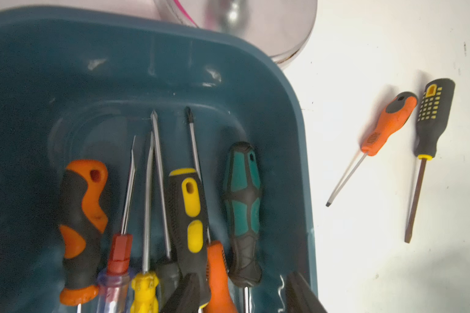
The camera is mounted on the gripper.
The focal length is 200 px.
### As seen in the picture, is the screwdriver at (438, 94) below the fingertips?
No.

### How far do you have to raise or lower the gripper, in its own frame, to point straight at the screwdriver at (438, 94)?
Move 4.3 cm up.

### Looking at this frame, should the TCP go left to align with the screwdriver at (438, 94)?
No.

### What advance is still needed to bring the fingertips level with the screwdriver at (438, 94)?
That'd be 19.8 cm.

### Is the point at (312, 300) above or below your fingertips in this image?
In the image, the point at (312, 300) is below the fingertips.

